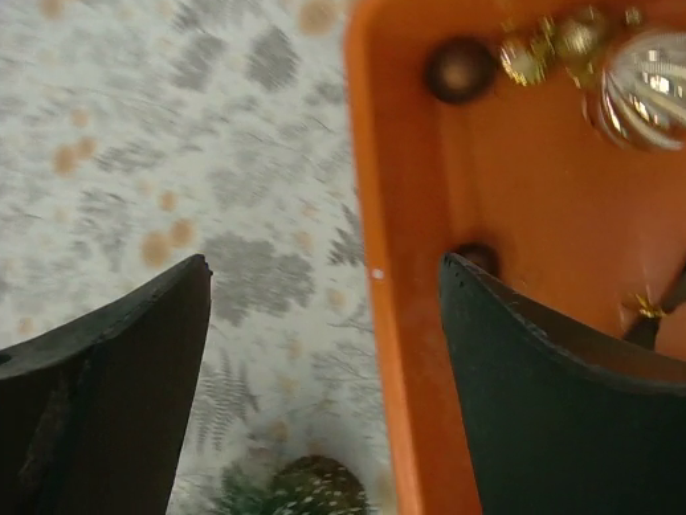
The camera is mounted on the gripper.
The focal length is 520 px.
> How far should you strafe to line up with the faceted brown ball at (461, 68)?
9.8 cm to the right
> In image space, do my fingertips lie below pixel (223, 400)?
no
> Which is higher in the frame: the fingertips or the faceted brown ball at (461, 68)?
the faceted brown ball at (461, 68)
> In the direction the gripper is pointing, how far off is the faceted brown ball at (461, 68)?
22.7 cm
